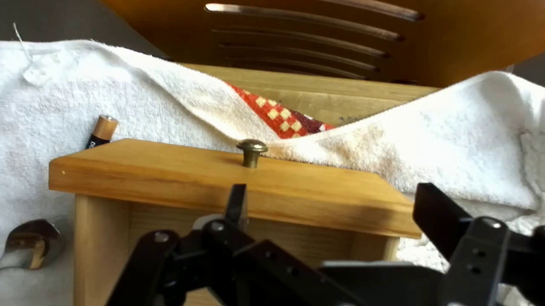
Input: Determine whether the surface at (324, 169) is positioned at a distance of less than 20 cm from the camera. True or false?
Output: false
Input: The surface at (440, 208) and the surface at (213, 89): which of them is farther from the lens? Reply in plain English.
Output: My answer is the surface at (213, 89).
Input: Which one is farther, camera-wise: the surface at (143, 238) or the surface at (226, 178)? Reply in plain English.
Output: The surface at (226, 178) sits farther back.
